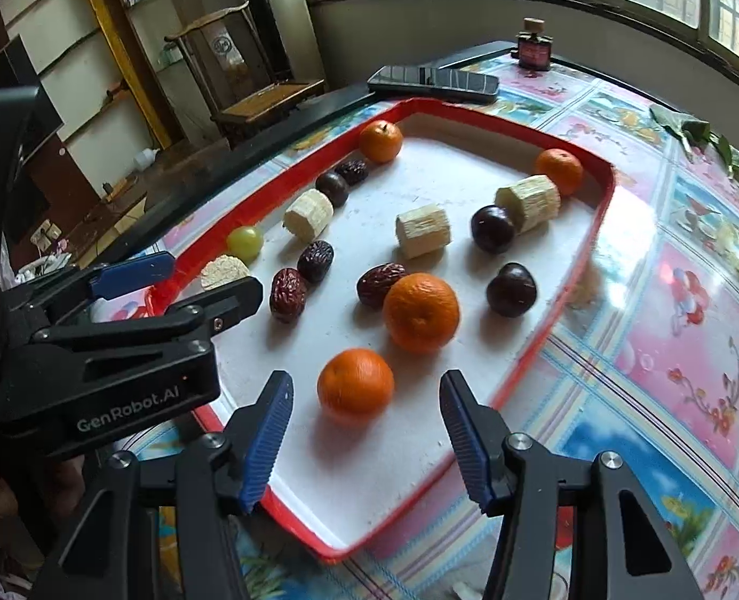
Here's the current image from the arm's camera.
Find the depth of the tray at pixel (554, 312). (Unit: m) 0.137 meters or so.
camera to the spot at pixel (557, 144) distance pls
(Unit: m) Maybe 0.205 meters.
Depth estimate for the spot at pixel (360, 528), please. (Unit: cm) Its depth is about 11.9 centimeters.
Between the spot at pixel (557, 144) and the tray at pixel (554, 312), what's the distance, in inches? Roughly 6.1 inches in a straight line.
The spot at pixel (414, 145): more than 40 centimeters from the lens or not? No
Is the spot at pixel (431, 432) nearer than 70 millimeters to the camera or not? No
